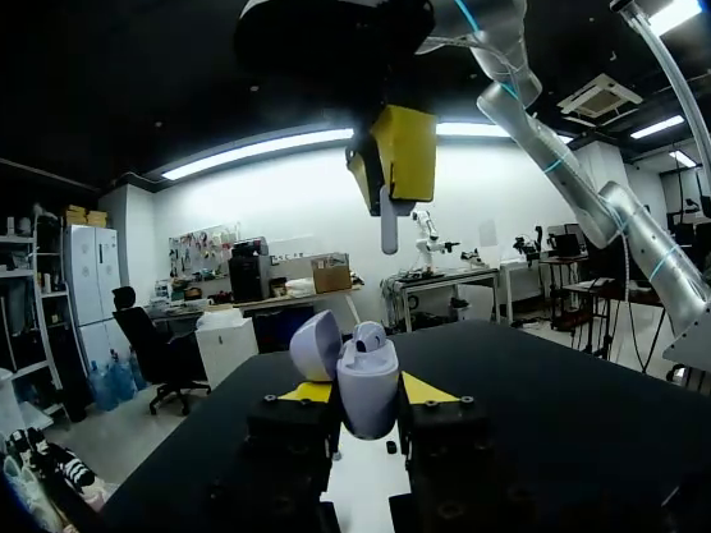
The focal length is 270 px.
Measured in 3D, the distance from the point at [223, 139] to the case at pixel [367, 380] is 3.5 m.
From the lens, the pale earbud at pixel [389, 225] is about 0.1 m away.
The depth of the point at [253, 396] is 0.4 m.
The z-distance from the camera to the point at [398, 313] is 2.8 m.
From the viewpoint, the point at [223, 139] is farther than the case at pixel [367, 380] by approximately 2.6 m.
The range offset of the point at [394, 324] beyond the point at [384, 196] is 2.9 m.
In this image, the depth of the point at [365, 214] is roughly 3.2 m.
